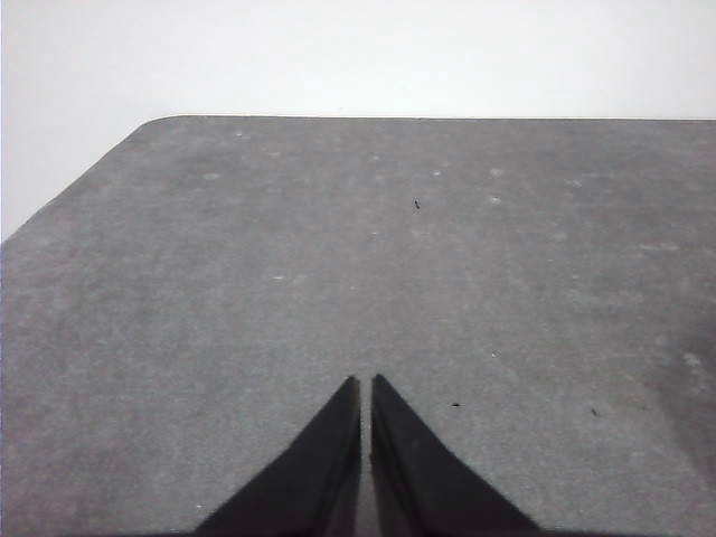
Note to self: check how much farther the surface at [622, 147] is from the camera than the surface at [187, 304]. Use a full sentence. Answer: Compared with the surface at [187, 304], the surface at [622, 147] is farther from the lens by 10.8 inches.
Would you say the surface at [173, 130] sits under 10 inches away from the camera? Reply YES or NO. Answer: NO
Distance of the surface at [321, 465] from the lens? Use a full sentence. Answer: The surface at [321, 465] lies at roughly 3.2 inches from the camera.
